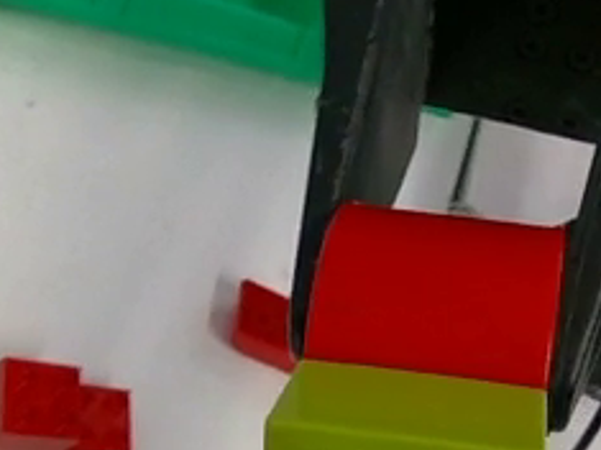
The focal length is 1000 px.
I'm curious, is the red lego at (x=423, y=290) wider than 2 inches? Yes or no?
no

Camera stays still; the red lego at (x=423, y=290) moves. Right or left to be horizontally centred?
left

